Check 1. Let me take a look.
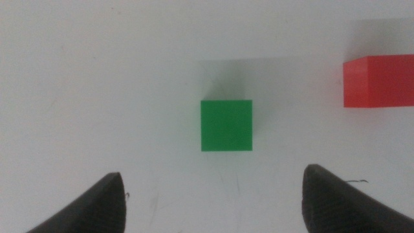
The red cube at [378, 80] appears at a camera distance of 10.2 in.
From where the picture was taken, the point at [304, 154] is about 12.4 in away.
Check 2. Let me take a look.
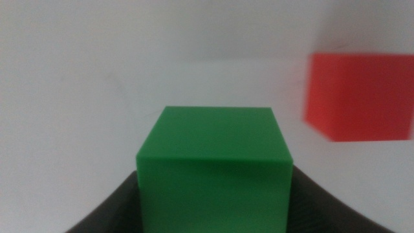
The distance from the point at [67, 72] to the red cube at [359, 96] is 7.2 in.
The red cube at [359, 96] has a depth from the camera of 6.3 in.
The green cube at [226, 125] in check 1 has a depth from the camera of 10.6 in.
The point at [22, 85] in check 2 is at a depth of 7.9 in.
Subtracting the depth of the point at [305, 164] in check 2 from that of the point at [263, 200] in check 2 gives -4.7 in.
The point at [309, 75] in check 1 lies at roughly 12.4 in from the camera.
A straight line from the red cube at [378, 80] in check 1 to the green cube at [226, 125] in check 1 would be 5.5 in long.
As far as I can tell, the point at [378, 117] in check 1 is 12.3 in from the camera.
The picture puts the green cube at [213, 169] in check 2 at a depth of 3.9 in.
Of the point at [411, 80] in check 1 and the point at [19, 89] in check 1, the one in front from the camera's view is the point at [411, 80] in check 1.
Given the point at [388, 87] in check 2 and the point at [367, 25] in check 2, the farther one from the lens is the point at [367, 25] in check 2.
